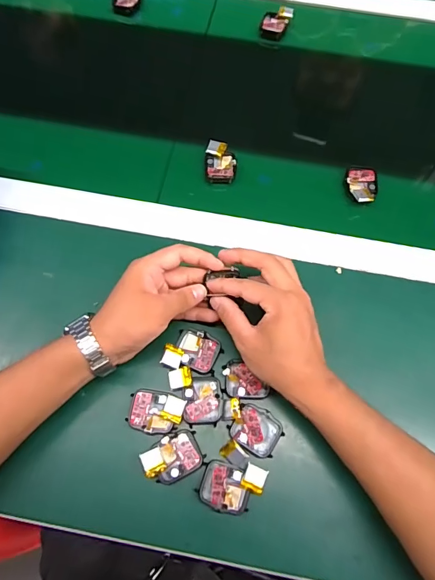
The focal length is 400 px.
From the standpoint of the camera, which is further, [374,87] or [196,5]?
[374,87]

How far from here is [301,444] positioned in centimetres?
37.5

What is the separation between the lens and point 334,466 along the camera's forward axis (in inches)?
14.50

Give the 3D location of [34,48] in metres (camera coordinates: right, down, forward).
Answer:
(-0.452, -0.596, 0.978)

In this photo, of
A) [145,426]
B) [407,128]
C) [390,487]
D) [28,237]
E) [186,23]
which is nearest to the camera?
[390,487]

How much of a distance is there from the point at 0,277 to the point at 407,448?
1.493 ft

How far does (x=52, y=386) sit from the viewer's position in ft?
1.093

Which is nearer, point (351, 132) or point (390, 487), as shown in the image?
point (390, 487)

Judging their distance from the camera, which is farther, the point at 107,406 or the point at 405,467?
the point at 107,406

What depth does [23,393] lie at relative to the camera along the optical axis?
1.061 ft

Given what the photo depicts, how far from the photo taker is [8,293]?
46.7 cm

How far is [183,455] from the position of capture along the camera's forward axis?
1.179ft

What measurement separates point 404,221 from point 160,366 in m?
0.342

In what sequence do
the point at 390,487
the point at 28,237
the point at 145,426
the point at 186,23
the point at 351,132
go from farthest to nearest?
1. the point at 351,132
2. the point at 186,23
3. the point at 28,237
4. the point at 145,426
5. the point at 390,487

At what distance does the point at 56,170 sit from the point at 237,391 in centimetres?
33.7

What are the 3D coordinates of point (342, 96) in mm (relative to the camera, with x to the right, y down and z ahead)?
(328, -506, 1035)

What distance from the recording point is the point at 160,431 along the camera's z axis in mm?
370

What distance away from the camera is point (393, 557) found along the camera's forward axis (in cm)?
33.4

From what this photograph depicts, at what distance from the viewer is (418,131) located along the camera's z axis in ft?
3.318

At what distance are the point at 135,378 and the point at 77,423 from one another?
68mm

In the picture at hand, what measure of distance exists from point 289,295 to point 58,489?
0.892 feet

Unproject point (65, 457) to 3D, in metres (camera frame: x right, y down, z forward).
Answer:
(-0.141, 0.156, 0.367)

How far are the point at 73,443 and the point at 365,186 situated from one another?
42.3 cm
